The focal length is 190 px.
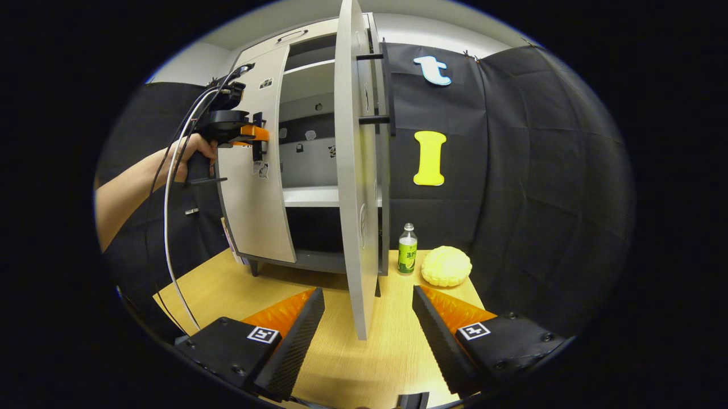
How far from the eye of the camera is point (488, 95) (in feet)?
1.617

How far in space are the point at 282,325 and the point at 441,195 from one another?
2.191 feet

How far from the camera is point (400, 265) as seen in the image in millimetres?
522

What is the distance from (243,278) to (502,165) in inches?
44.98

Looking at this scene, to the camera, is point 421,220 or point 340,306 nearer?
point 340,306

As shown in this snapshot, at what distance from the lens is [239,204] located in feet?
1.085

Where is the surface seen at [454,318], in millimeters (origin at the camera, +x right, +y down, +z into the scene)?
(53, 74, 80)

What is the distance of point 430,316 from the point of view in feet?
0.302

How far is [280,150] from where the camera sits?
0.626 metres

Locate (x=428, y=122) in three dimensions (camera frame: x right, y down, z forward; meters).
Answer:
(0.224, -0.347, 0.552)

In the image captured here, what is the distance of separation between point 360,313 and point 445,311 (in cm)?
12.4

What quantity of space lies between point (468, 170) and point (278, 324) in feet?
2.403

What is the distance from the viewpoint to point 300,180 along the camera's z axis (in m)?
0.654

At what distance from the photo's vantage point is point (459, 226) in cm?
67.3

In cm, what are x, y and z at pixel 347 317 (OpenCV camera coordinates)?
(-4.5, 30.9, 38.2)

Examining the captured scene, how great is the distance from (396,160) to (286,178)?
1.383 ft

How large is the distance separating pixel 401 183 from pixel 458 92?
48.9cm

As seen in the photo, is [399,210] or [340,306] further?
[399,210]

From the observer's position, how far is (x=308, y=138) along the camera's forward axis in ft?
1.972

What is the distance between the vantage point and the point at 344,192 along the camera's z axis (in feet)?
0.448

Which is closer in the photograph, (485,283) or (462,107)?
(462,107)
